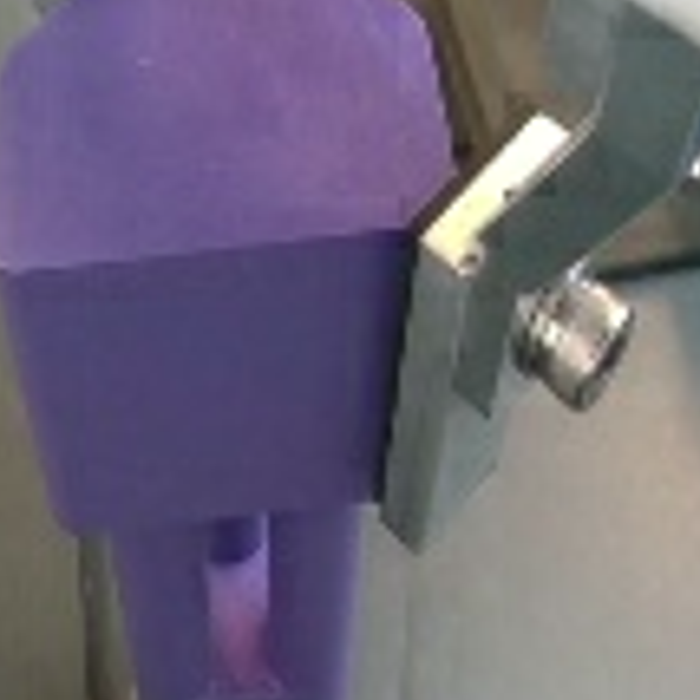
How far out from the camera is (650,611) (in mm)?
265

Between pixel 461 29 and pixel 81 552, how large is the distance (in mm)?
161

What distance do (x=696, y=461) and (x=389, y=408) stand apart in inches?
7.05

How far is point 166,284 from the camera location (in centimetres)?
11.6

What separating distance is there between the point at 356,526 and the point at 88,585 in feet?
0.377

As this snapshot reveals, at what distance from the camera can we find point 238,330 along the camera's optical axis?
12.2cm

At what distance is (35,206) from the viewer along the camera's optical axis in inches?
4.53

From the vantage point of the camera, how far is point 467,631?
259 millimetres

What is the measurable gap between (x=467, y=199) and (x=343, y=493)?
43 millimetres

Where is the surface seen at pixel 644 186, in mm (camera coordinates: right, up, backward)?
(27, 11, -102)

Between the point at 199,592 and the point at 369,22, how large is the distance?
75 mm

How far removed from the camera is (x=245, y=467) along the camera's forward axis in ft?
0.452

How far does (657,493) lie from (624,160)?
0.639 ft

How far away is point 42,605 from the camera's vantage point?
0.762ft

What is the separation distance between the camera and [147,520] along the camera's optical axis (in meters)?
0.142

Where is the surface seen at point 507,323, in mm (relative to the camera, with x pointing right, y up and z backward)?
(17, 2, -114)

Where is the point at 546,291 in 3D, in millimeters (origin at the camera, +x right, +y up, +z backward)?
(21, 4, -113)

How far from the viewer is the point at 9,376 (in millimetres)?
258
